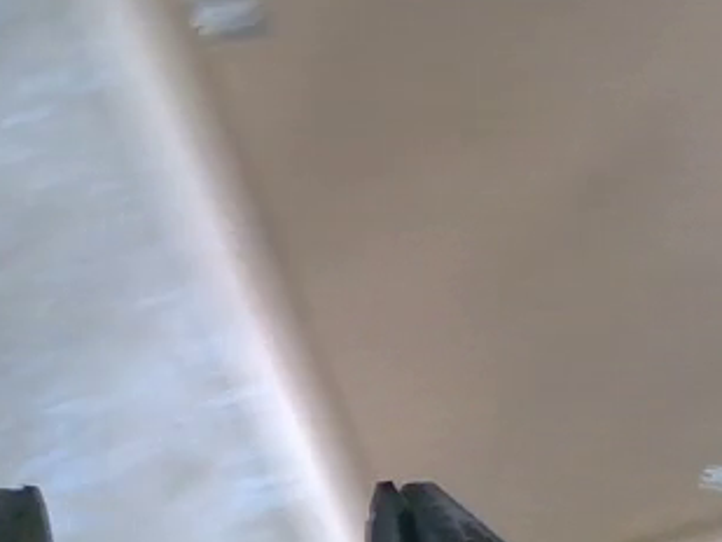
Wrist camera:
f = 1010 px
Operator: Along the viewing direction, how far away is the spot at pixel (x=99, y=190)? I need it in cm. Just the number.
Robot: 28.6
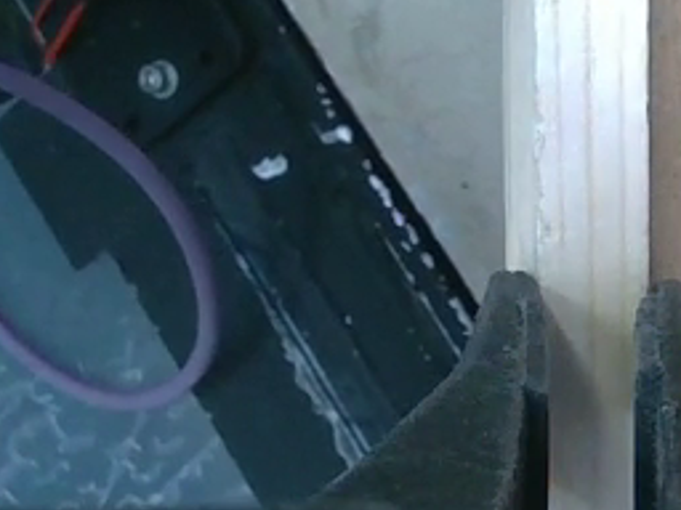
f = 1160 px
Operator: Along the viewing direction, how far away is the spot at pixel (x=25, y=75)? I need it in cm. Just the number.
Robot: 42.8
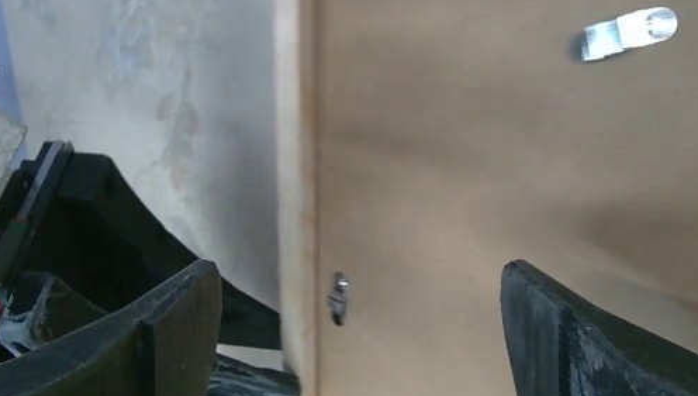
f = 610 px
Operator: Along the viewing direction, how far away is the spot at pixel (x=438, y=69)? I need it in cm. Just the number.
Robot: 19.0
